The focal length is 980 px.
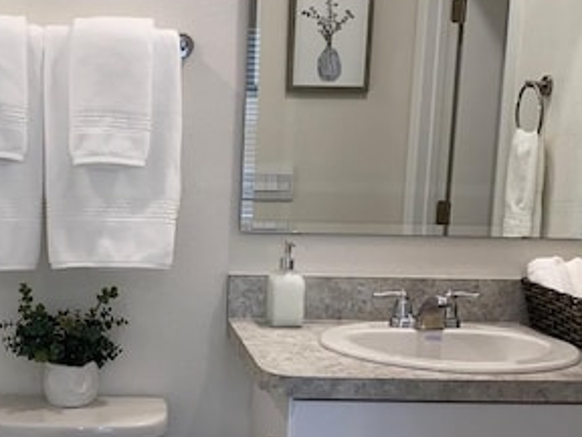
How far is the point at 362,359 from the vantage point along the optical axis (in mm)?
1845

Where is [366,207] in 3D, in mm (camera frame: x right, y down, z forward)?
(169, -23, 2282)

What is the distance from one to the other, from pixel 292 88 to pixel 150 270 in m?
0.52

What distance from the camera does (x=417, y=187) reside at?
2.31 meters

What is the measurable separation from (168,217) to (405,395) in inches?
25.7

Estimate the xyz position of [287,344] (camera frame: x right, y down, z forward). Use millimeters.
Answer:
(-7, 256, 1988)

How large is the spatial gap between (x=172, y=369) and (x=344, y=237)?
0.50 meters

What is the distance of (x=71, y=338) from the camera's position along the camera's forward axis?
81.7 inches

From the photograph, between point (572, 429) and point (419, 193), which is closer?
point (572, 429)

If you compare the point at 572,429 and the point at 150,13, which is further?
the point at 150,13

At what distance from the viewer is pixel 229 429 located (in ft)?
7.55

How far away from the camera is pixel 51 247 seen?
202cm

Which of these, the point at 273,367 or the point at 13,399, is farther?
the point at 13,399

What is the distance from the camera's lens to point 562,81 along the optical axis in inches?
92.3

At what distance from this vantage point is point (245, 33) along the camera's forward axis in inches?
87.3

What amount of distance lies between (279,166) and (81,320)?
566 millimetres

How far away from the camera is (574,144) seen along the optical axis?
7.71 feet

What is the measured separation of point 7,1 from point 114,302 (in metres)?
0.71

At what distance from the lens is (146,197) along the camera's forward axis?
6.75ft

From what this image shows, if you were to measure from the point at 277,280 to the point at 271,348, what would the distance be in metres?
0.25

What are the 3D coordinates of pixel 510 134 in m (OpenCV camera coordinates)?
(0.49, -0.19, 2.34)
